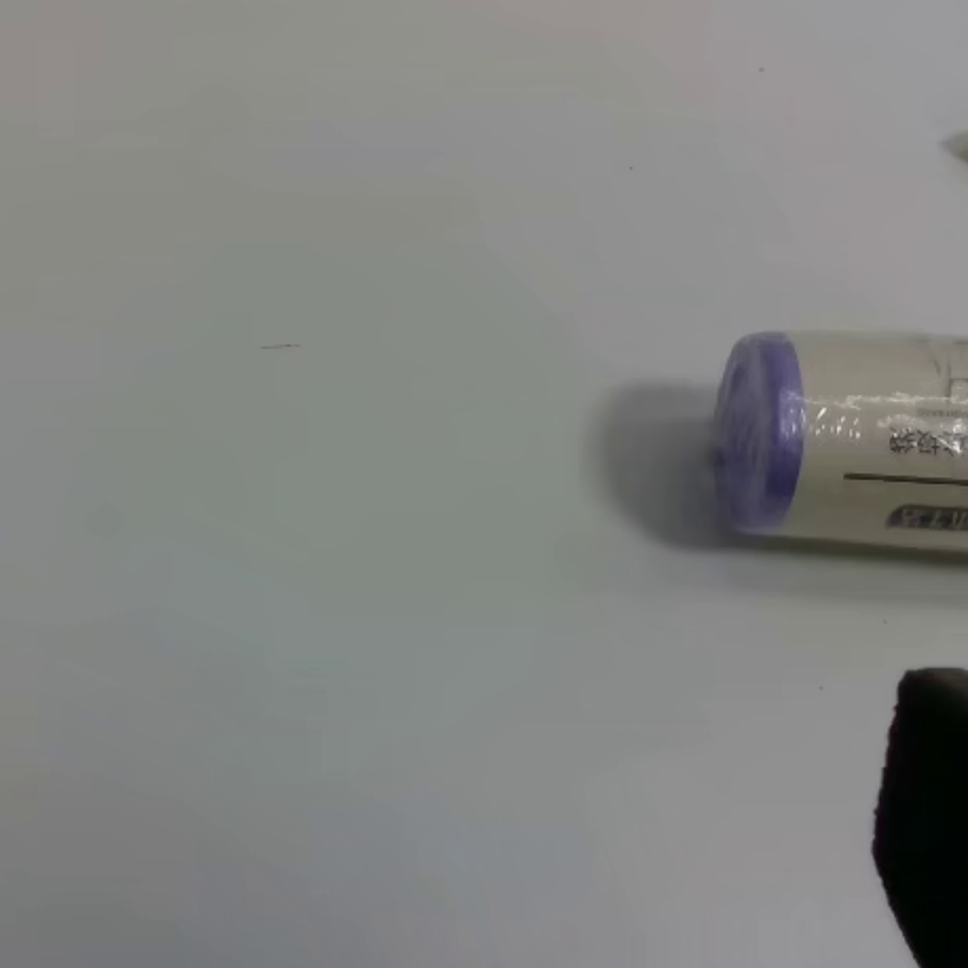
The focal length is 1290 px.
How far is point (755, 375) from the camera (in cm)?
37.9
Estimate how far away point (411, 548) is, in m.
0.406
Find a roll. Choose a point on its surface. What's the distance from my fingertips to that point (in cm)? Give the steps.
Where the fingertips would meet: at (354, 782), depth ≈ 12.0 cm
Roll: at (861, 436), depth ≈ 36.0 cm
Ahead = object depth - fingertip depth = 36.0 - 12.0 = 24.0 cm
Right of the fingertips ≈ 14.7 cm
Down from the fingertips ≈ -4.1 cm
Distance = √(ahead² + right² + down²) = √(24.0² + 14.7² + (-4.1)²) = 28.4 cm
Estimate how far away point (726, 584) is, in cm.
40.2
